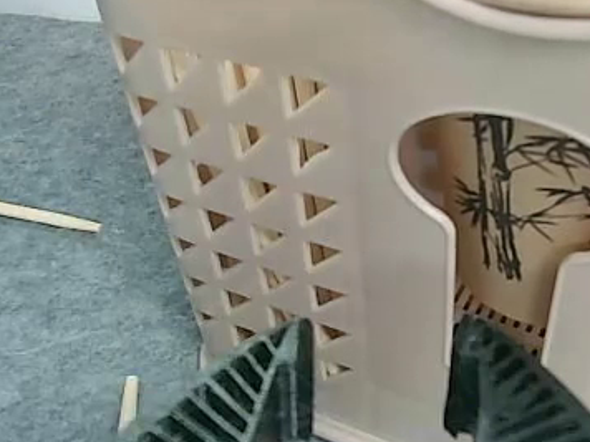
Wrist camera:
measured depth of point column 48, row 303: 11.7in
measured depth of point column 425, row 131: 6.1in
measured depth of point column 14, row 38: 18.8in
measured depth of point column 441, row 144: 6.1in
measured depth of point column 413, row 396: 8.1in
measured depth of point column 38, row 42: 18.5in
